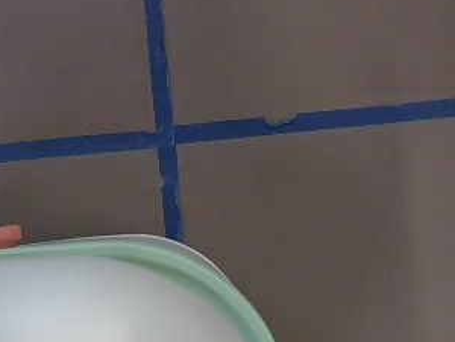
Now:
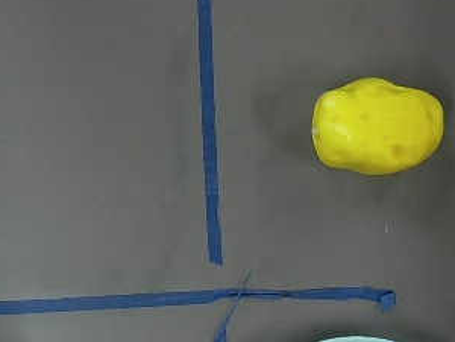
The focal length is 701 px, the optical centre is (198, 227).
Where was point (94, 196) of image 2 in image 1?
out of view
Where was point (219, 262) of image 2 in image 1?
out of view
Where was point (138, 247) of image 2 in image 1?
out of view
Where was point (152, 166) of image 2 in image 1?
out of view
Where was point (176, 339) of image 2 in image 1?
out of view
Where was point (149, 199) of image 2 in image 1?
out of view
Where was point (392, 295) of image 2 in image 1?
out of view
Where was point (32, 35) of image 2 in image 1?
out of view
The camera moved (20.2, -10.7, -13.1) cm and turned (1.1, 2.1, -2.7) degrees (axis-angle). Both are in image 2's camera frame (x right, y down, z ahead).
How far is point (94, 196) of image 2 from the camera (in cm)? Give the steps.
Same point in image 1: out of view, so can't triangulate
Depth by eye ≈ 51.6 cm
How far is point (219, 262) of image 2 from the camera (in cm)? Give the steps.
Same point in image 1: out of view, so can't triangulate
Depth by eye ≈ 52.2 cm
